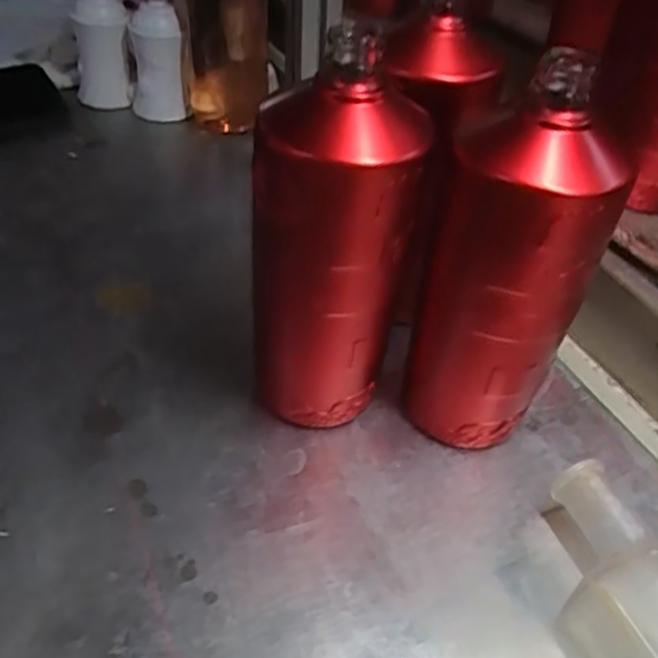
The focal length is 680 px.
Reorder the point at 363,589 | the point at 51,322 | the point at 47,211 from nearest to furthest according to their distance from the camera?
the point at 363,589 → the point at 51,322 → the point at 47,211

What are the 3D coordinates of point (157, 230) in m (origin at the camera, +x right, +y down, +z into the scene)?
(-0.138, -0.079, 0.543)

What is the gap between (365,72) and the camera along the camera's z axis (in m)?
0.299

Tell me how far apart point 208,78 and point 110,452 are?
20.78 inches

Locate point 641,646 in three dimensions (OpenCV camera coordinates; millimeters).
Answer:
(131, 133, 284)

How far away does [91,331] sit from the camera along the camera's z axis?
448 mm

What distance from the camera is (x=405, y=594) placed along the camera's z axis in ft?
1.090

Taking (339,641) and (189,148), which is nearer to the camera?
(339,641)

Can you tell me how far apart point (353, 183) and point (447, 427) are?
17.3 cm

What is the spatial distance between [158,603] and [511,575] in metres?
0.176

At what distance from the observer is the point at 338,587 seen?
33.2cm

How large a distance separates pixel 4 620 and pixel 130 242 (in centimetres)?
29.6

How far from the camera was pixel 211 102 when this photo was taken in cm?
80.8

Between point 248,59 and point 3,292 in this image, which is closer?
point 3,292

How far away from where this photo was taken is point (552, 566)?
0.352 meters

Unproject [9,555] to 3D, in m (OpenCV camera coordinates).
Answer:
(-0.155, 0.110, 0.329)

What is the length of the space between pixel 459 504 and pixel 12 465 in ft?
0.804

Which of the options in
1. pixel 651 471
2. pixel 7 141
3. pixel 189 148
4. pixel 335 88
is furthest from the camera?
pixel 189 148

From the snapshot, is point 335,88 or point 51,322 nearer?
point 335,88

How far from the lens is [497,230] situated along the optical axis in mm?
316

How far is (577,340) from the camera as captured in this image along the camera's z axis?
0.529 meters

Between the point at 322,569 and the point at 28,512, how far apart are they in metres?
0.153

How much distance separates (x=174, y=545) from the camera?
1.113 feet
